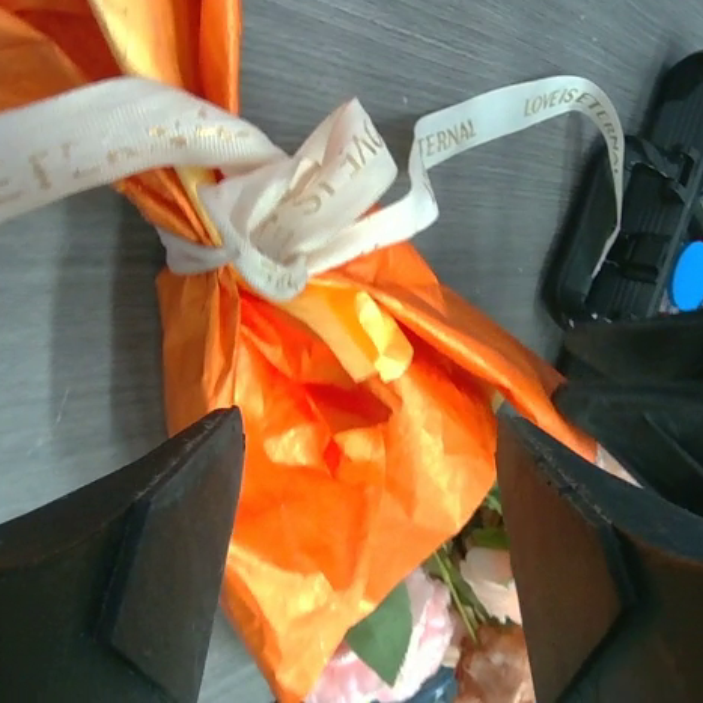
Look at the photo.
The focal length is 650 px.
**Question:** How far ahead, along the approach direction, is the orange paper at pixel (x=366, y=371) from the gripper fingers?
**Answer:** 4.7 centimeters

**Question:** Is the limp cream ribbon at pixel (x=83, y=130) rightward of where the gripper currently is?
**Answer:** no

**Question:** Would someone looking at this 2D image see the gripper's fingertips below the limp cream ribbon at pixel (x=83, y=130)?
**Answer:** yes

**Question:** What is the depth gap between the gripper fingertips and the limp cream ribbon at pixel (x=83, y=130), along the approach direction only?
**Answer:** 4.4 centimeters

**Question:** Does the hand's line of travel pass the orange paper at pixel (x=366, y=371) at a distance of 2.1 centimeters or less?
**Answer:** no

